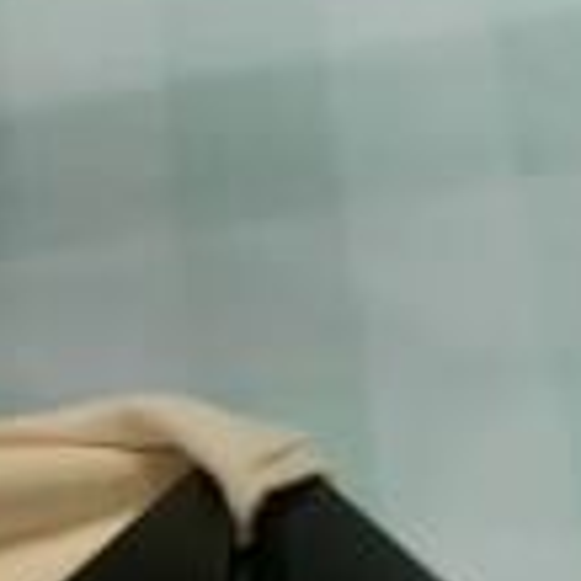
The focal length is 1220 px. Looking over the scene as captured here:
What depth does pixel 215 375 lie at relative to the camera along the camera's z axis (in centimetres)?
27.1

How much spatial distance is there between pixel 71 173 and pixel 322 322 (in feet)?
0.24

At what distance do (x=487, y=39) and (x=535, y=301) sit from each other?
65mm

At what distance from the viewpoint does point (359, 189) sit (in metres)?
0.28

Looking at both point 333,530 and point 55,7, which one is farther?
point 55,7

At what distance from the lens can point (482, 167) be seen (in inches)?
10.90

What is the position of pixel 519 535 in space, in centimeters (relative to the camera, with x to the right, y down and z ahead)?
(4.6, 4.9, 25.0)

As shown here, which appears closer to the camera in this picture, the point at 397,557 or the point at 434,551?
the point at 397,557

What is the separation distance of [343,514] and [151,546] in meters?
0.03

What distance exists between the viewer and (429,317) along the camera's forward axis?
0.27 m

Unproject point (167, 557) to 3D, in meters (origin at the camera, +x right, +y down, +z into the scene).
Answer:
(-0.015, 0.032, 0.149)

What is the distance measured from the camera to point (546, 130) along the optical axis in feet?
0.91

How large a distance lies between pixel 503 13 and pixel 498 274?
65 mm

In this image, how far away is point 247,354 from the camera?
0.27 meters

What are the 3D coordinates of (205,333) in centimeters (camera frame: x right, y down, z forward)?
(-1.9, 1.0, 27.4)

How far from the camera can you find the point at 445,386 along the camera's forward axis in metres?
0.26

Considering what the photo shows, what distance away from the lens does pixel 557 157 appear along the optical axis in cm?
27.5

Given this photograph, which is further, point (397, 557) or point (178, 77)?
point (178, 77)

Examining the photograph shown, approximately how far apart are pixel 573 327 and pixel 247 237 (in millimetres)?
75

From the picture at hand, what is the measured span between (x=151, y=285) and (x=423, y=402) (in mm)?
68

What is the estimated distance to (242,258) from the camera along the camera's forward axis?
0.28m
